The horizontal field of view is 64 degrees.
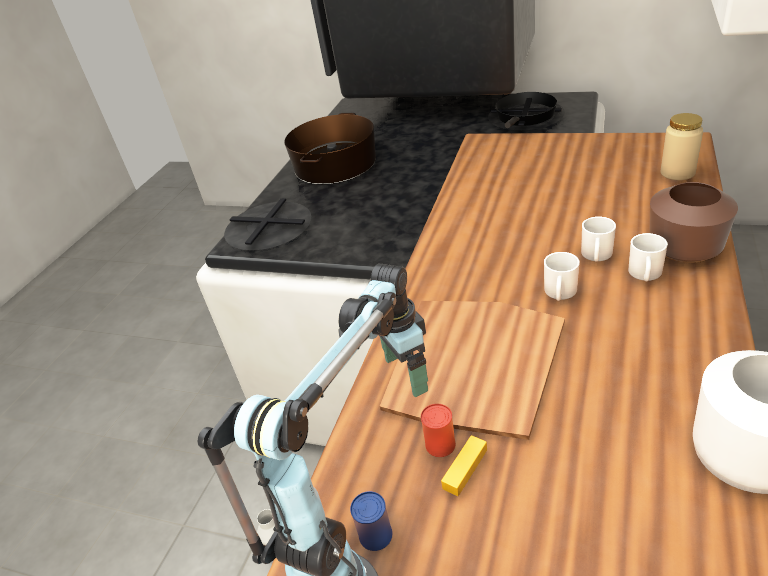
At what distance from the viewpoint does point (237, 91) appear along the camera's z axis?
11.796 ft

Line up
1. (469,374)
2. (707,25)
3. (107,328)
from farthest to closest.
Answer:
(107,328)
(707,25)
(469,374)

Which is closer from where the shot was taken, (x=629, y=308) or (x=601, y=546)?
(x=601, y=546)

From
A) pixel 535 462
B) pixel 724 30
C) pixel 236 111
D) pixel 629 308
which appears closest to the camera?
pixel 535 462

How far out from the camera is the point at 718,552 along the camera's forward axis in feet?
3.30

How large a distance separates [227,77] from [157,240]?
1131 mm

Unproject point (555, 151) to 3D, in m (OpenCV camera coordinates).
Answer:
(0.598, -0.476, 2.155)

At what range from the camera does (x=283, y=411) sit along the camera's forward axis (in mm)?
703

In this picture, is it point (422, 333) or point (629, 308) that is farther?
point (629, 308)

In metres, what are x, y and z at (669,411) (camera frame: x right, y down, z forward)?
(0.570, 0.247, 1.234)

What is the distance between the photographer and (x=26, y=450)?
8.798 feet

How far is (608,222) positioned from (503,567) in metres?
0.96

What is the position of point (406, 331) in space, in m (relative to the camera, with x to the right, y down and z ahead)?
(0.038, 0.073, 1.038)

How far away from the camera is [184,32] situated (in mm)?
3458

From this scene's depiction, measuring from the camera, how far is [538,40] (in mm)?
2928

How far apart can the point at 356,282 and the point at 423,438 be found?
69.7 centimetres

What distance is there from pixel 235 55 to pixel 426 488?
9.750 ft

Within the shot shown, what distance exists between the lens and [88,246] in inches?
158.34

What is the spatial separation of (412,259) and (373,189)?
0.51 m

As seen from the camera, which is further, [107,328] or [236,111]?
[236,111]

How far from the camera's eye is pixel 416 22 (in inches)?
90.18

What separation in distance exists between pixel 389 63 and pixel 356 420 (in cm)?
159.5

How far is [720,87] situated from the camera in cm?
282.1
